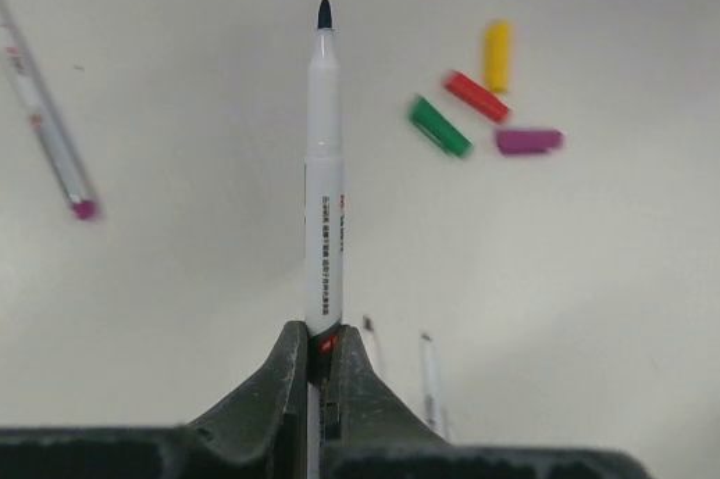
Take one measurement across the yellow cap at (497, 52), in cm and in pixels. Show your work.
Real size ≈ 4.3 cm
Edges: (497, 22), (497, 92)
Size in the image = 92 − 22 = 70 px
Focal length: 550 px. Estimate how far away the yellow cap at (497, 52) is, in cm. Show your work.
Distance = focal length × real size ÷ size in the image = 550 × 4.3 ÷ 70 = 33.8 cm
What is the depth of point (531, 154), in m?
0.329
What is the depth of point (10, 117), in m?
0.267
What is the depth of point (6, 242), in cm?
26.2
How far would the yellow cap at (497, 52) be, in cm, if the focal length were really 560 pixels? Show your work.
Distance = focal length × real size ÷ size in the image = 560 × 4.3 ÷ 70 = 34.4 cm
